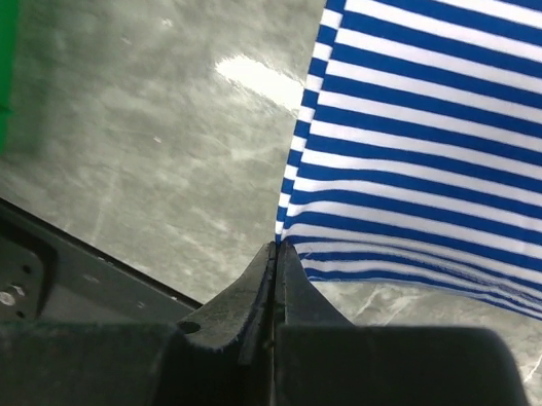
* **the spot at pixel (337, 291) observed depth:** 7.9 in
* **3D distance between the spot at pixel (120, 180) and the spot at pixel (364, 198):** 4.8 in
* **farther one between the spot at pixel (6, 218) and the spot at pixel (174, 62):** The spot at pixel (6, 218)
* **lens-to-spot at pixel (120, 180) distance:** 8.3 in
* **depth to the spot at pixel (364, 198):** 6.7 in
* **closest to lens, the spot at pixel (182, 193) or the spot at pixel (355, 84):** The spot at pixel (355, 84)
